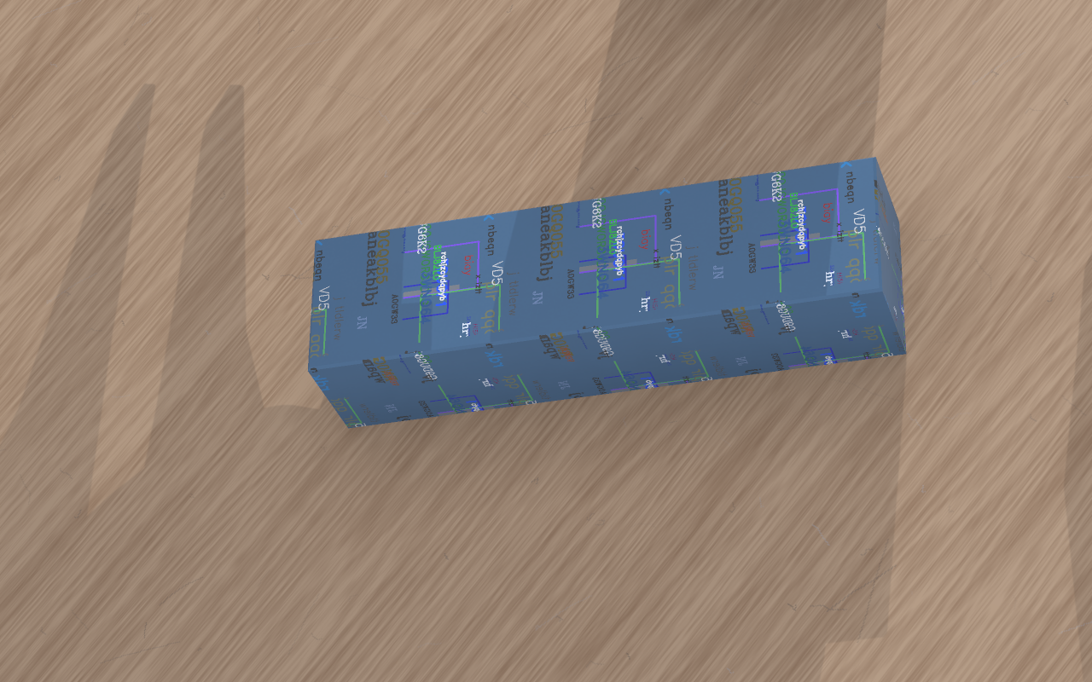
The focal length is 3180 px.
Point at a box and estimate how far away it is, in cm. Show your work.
Position in the image: (609, 295)
Opposite edges: (310, 332), (900, 254)
Apparent span = √((900 - 310)² + (332 - 254)²) = 595 px
Physical span ≈ 18.1 cm
Distance from the camera = focal length × physical span / apparent span = 3180 × 18.1 / 595 = 96.7 cm
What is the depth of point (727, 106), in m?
1.018
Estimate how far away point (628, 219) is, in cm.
96.0
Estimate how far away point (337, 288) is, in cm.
97.8
